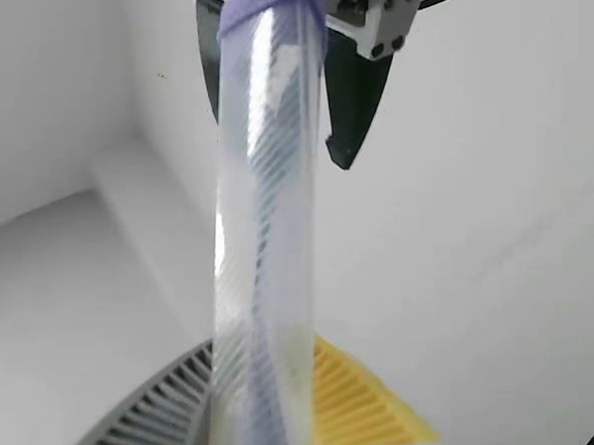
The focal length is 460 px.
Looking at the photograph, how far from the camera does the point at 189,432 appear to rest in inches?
4.27

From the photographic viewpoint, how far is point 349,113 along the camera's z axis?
6.81 inches

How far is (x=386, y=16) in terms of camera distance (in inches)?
5.76

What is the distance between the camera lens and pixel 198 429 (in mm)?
111

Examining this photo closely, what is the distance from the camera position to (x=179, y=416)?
113 mm

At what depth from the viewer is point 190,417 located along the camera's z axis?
0.113 meters

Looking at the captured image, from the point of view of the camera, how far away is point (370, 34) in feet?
0.483

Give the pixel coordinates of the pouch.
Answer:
(263,233)

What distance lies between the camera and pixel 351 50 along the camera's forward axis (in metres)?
0.156
